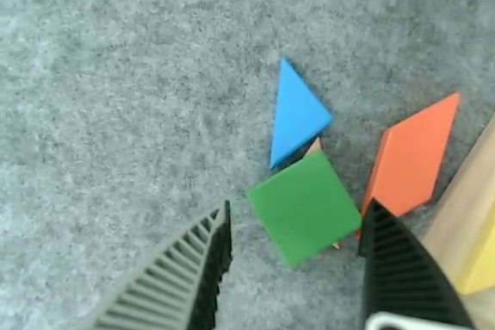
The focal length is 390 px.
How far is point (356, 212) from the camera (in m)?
0.14
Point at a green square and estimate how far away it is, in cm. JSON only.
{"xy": [303, 206], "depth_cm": 14.1}
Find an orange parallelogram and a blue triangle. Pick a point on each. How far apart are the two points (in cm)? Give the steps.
Orange parallelogram: pixel (412, 157), depth ≈ 15.0 cm
Blue triangle: pixel (297, 119), depth ≈ 14.8 cm
Offset across the image ≈ 4.7 cm
Depth offset = 15.0 - 14.8 = 0.2 cm
Distance = √(offset across the image² + depth offset²) = √(4.7² + 0.2²) = 4.7 cm
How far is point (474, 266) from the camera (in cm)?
15.3
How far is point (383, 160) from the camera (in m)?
0.15
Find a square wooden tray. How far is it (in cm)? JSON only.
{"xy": [482, 178], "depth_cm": 15.7}
